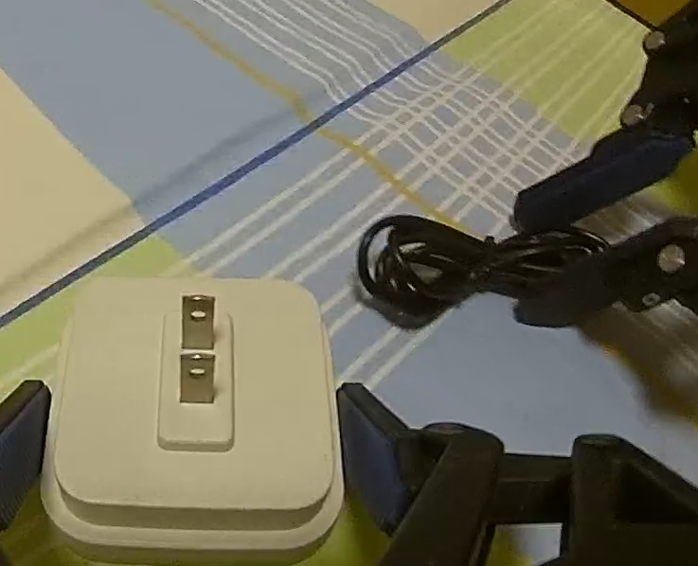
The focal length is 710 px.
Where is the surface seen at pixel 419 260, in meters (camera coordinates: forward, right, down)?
(0.191, 0.019, -0.006)

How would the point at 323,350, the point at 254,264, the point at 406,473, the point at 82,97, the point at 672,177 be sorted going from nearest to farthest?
the point at 406,473 → the point at 323,350 → the point at 254,264 → the point at 82,97 → the point at 672,177

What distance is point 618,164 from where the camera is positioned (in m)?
0.189

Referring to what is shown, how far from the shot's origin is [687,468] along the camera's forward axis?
0.594 feet

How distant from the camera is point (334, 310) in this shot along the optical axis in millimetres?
189

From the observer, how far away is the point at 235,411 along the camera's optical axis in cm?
13.6

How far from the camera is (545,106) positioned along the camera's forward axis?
262mm

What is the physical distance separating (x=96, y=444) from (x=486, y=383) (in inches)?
4.04

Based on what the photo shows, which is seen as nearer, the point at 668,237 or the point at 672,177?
the point at 668,237

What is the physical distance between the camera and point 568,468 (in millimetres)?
104

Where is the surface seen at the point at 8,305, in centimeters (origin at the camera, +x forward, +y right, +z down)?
(16.8, -8.7, 0.7)

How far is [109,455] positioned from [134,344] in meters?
0.025

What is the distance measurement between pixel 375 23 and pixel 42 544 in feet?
0.735

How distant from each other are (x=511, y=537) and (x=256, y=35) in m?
0.193

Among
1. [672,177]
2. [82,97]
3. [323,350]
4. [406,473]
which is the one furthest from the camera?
[672,177]

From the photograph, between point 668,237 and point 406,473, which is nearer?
point 406,473

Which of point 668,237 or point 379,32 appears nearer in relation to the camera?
point 668,237

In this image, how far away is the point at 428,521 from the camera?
81 mm

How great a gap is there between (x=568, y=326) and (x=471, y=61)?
121 mm

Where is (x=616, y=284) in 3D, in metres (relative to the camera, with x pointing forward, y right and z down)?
(0.178, 0.071, 0.001)

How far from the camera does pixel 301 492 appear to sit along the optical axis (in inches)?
5.07

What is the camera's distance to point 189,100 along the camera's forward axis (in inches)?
8.81

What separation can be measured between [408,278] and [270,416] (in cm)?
6.4
